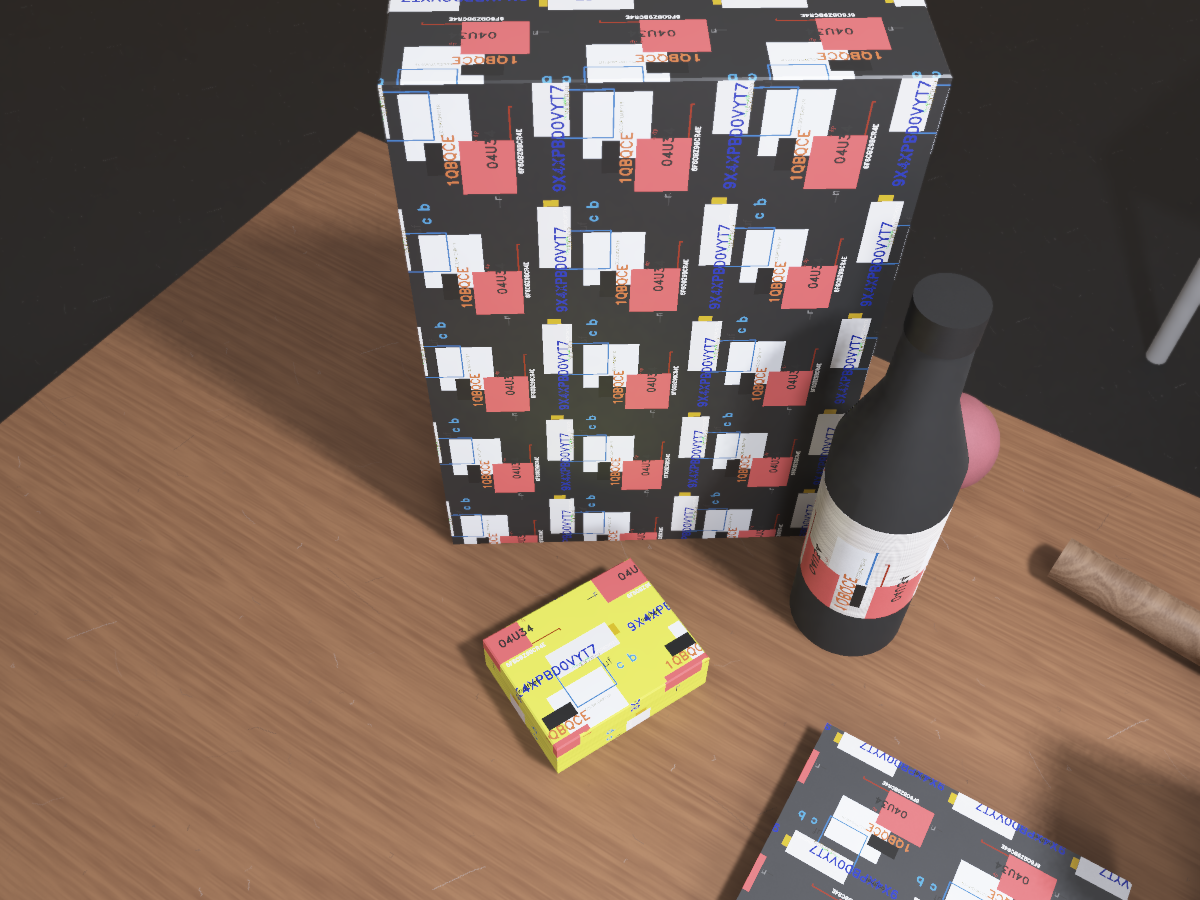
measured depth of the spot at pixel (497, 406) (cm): 55.4
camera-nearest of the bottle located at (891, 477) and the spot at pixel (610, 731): bottle located at (891, 477)
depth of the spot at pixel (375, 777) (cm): 56.5
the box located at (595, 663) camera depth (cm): 57.2
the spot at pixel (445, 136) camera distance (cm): 43.0
